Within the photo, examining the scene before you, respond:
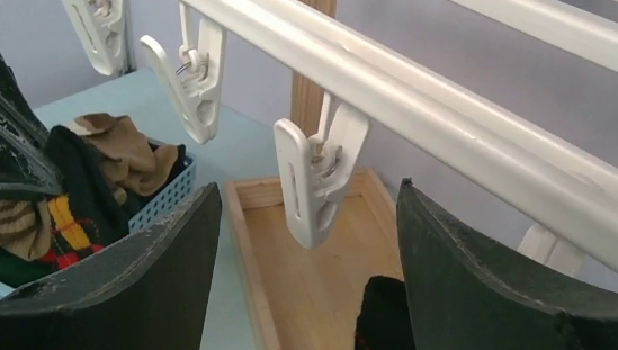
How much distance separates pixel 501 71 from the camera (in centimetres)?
62.5

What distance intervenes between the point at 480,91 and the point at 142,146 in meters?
0.46

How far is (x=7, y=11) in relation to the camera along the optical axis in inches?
33.43

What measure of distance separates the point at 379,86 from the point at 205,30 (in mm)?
83

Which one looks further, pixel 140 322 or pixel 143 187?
pixel 143 187

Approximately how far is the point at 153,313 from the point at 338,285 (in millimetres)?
574

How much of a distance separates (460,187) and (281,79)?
35.5 cm

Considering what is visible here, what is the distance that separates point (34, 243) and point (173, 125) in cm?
41.6

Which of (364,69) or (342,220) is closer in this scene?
(364,69)

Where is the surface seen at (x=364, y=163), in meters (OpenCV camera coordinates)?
(0.094, -0.021, 0.832)

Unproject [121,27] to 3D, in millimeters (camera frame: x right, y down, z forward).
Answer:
(-87, -69, 221)

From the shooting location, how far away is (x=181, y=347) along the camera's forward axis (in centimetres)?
10.8

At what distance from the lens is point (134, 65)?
1.08m

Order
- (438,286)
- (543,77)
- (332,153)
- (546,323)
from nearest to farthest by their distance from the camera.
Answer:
(546,323), (438,286), (332,153), (543,77)

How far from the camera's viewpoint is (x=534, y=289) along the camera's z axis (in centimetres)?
7.5

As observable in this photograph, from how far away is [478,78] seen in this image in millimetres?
647

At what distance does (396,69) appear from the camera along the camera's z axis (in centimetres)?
12.6

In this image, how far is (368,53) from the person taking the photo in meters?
0.13

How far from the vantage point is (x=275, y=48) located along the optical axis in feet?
0.47

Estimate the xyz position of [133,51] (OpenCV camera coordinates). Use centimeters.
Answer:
(-39.4, -27.9, 107.2)

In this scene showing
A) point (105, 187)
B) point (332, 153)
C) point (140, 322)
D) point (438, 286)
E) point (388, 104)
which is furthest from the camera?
point (105, 187)

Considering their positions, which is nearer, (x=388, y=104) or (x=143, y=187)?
(x=388, y=104)

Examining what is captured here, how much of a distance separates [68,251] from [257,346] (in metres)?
0.34
